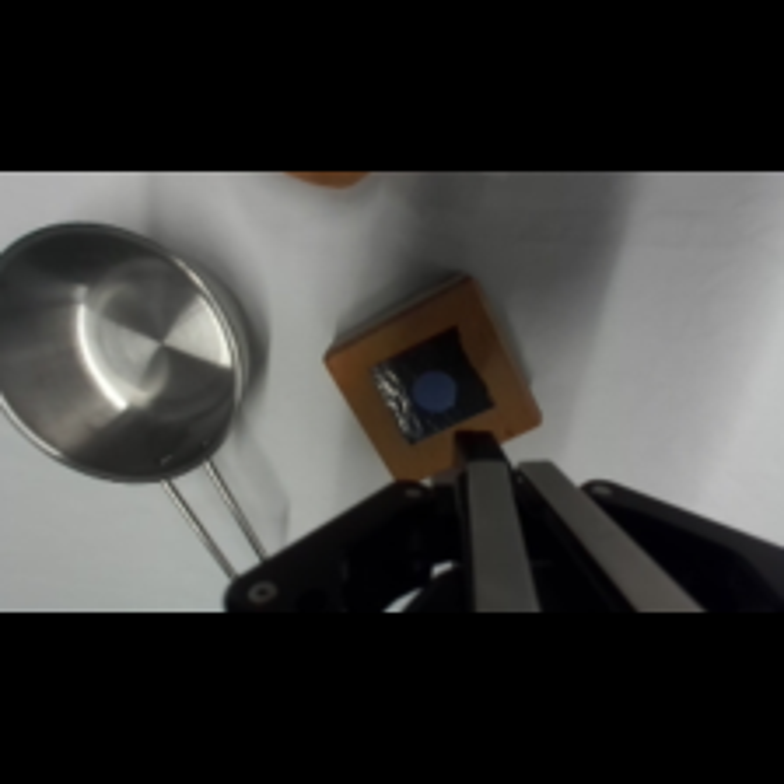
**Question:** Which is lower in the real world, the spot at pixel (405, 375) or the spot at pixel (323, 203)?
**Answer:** The spot at pixel (323, 203)

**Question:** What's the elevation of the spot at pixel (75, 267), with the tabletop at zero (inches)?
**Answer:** Approx. 0.8 inches

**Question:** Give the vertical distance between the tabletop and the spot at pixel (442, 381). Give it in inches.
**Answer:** Approx. 1.5 inches

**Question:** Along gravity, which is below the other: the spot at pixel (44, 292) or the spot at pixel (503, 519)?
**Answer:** The spot at pixel (44, 292)

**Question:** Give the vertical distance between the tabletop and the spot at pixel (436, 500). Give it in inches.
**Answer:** Approx. 6.2 inches

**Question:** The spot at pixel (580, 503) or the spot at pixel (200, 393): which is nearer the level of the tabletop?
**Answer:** The spot at pixel (200, 393)

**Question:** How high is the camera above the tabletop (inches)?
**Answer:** Approx. 10.1 inches

